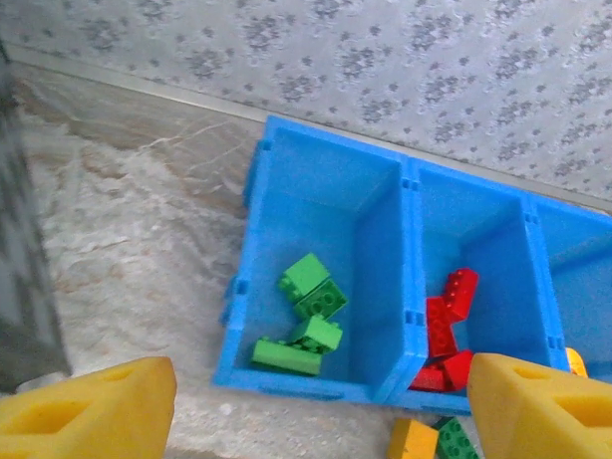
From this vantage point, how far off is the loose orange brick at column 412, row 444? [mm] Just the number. 364
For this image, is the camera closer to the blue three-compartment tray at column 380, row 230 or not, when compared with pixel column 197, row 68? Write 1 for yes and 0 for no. 1
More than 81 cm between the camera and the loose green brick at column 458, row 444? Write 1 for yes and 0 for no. 0
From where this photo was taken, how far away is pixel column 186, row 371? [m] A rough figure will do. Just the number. 0.36
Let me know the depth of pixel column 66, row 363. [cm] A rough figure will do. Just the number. 32
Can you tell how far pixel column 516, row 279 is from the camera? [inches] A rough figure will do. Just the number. 16
